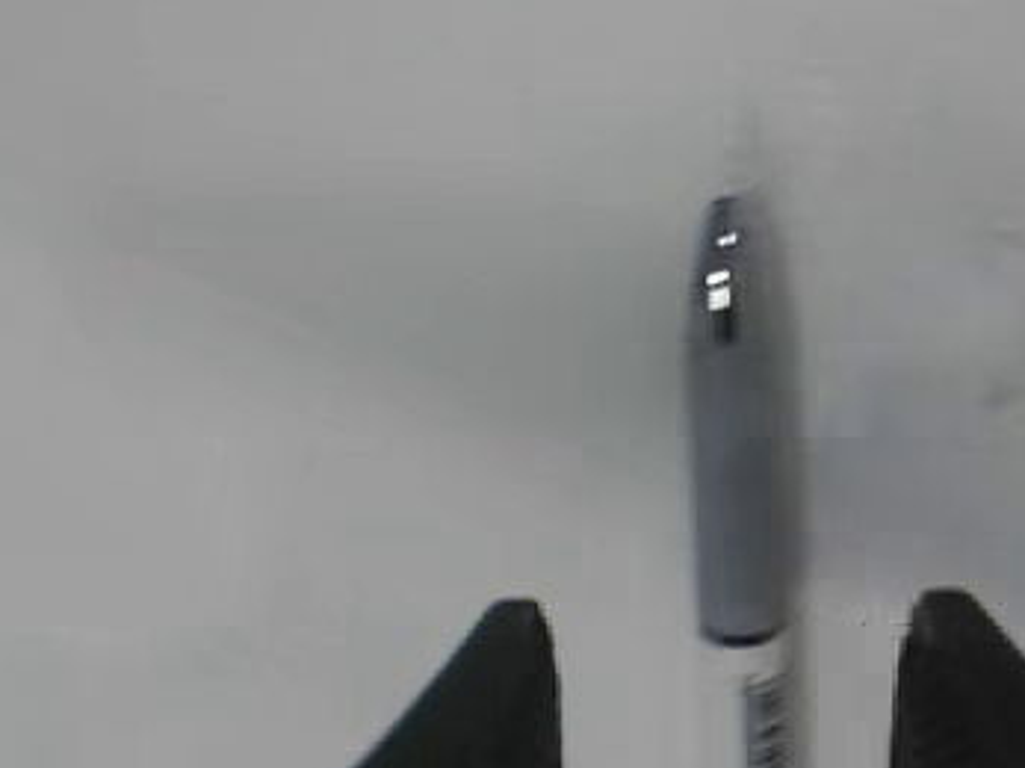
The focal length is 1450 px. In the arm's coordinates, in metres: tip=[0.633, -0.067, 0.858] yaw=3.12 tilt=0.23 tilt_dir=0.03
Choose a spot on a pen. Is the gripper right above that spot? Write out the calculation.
Pen: at (742, 654)
Spot straight below the gripper: (828, 308)
Offset right in the image ≈ -0.008 m
Offset up in the image ≈ -0.045 m
Image right, in the arm's axes = (cos(yaw), sin(yaw)) = (cos(3.12), sin(3.12)) = (-1.000, 0.022)
Image up, in the arm's axes = (-sin(yaw), cos(yaw)) = (-0.022, -1.000)
Move = offset right · image right + offset up · image up = -0.008 · (-1.000, 0.022) + (-0.045) · (-0.022, -1.000) = (0.009, 0.045) m
New position = tip + move = (0.633, -0.067) + (0.009, 0.045) = (0.642, -0.022) m
Length of the move = √(0.009² + 0.045²) = 0.046 m
Lined up (within 0.02 m)? 0.046 ≥ 0.02, so no
